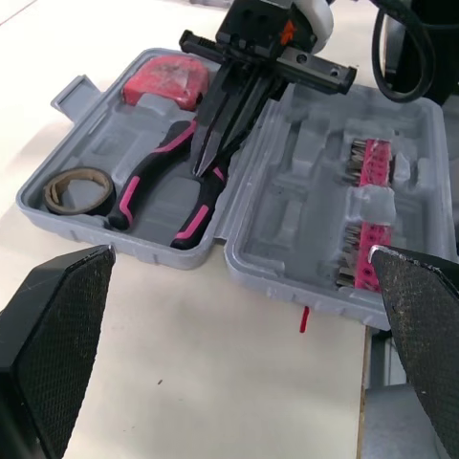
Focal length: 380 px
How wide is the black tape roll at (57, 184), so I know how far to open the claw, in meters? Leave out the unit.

0.045

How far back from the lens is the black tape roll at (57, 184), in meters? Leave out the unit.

0.242

